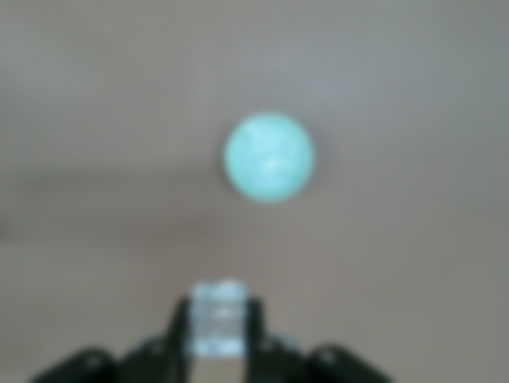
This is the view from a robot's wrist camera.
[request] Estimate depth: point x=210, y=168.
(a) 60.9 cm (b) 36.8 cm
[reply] a
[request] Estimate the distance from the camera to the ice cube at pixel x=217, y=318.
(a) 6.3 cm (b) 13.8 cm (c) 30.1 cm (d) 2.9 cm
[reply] b
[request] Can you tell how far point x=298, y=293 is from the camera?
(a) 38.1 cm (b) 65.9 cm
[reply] b
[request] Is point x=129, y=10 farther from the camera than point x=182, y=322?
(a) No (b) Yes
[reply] b
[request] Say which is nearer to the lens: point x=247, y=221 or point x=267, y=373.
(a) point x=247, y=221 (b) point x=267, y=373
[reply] b
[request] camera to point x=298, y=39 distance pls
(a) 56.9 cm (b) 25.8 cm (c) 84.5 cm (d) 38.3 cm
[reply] a
